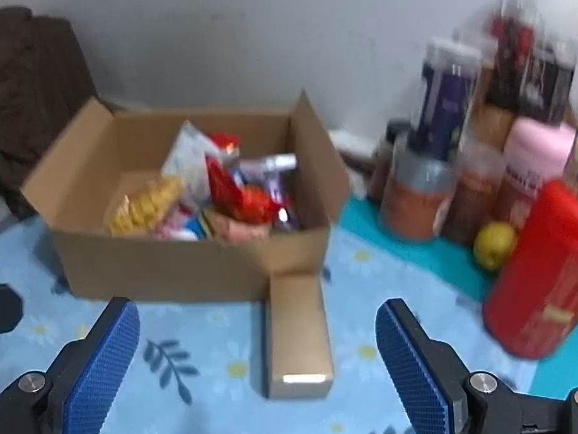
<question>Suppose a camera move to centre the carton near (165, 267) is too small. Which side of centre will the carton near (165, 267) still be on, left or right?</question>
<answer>Left.</answer>
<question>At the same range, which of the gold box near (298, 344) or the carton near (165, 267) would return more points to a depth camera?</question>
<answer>The carton.</answer>
